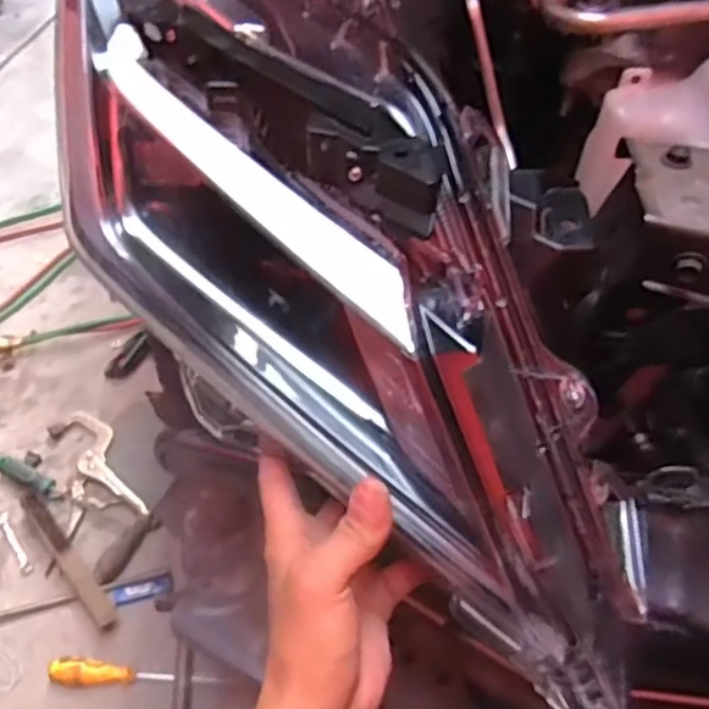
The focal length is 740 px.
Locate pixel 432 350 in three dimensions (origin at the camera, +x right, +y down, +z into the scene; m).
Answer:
(0.036, -0.002, 0.364)

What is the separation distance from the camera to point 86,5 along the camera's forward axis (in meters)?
0.454

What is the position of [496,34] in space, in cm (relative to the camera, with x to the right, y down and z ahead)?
(11.5, -26.8, 63.5)

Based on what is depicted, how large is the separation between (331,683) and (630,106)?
0.375m

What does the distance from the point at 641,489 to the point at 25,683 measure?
2.618ft

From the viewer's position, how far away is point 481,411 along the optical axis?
35.6 centimetres

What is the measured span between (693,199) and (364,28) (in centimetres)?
18.8

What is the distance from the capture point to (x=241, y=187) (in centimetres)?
41.0

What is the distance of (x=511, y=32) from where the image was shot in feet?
2.062

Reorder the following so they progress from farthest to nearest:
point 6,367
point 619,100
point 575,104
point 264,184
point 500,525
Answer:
1. point 6,367
2. point 575,104
3. point 619,100
4. point 264,184
5. point 500,525

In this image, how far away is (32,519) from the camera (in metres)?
0.999

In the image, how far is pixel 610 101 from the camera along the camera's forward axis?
18.86 inches

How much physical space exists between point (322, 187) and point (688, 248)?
178 mm

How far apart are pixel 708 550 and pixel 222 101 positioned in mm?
393

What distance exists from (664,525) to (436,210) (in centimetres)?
25.0

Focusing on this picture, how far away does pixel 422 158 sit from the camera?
14.23 inches

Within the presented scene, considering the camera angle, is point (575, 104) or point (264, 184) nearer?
point (264, 184)

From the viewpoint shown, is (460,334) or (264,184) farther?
(264,184)

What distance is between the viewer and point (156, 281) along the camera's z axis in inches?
17.42

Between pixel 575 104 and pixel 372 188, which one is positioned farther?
pixel 575 104

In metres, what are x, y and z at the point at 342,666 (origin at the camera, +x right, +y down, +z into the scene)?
(-0.007, 0.150, 0.357)

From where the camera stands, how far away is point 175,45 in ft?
1.462

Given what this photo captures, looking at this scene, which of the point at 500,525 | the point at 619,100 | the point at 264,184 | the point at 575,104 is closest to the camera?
the point at 500,525
